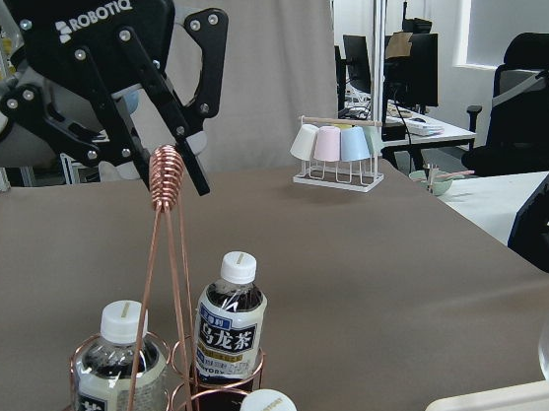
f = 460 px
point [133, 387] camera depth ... 28.2cm.
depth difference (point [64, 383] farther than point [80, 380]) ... 27.0cm.
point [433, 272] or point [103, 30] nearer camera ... Point [103, 30].
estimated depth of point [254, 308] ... 40.2cm.
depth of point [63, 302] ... 76.4cm.
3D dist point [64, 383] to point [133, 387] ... 36.6cm.
